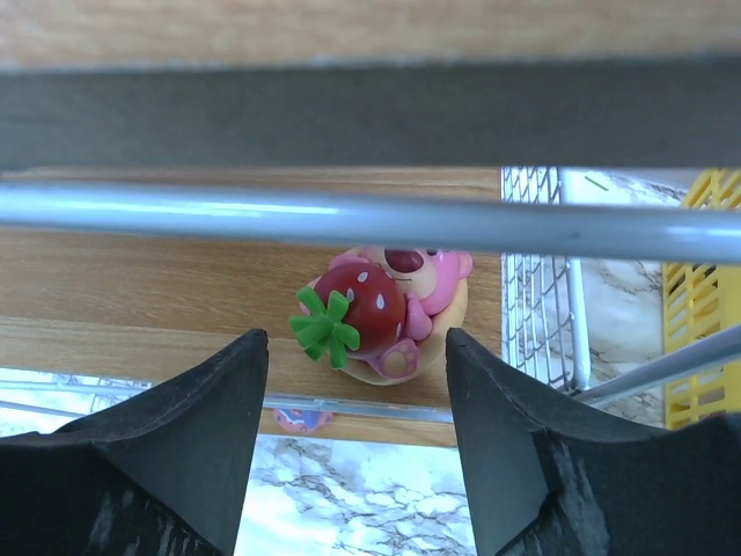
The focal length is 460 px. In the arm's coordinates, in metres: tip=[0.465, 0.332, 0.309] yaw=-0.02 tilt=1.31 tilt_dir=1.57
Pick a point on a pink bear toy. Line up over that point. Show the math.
Pink bear toy: pixel (428, 277)
Spot straight below the gripper: (355, 340)
Offset right in the picture: about 0.026 m
Offset up in the picture: about 0.023 m
Picture right, in the arm's axes = (cos(yaw), sin(yaw)) = (cos(-0.02), sin(-0.02)) = (1.000, -0.020)
Picture up, in the arm's axes = (-sin(yaw), cos(yaw)) = (0.020, 1.000)
Move = offset right * picture right + offset up * picture up = 0.026 * (1.000, -0.020) + 0.023 * (0.020, 1.000) = (0.026, 0.022) m
Target = tip + move = (0.465, 0.332) + (0.026, 0.022) = (0.491, 0.354) m
Distance to move = sqrt(0.026^2 + 0.022^2) = 0.034 m
Lined up before the move (within 0.02 m)? 0.034 >= 0.02, so no
